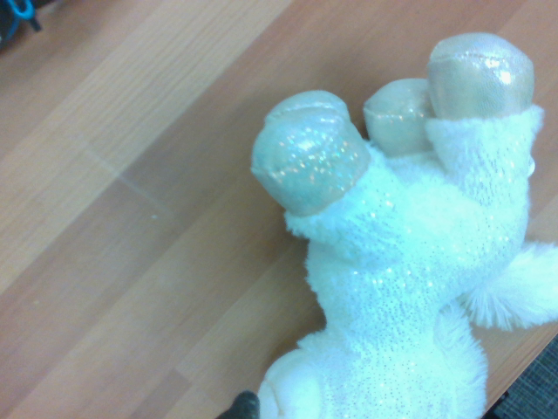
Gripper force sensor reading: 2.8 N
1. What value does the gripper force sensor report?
The gripper force sensor reports 2.8 N.
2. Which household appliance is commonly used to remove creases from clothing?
An iron
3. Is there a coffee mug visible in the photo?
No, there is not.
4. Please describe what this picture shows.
A pale, fluffy stuffed animal with shiny, glittery feet lies on a wood-patterned surface.
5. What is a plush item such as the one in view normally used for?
Cuddling and play
6. Am I right that pixel (275,40) is closer to the camera than the toy @ (410,289), or not?
No
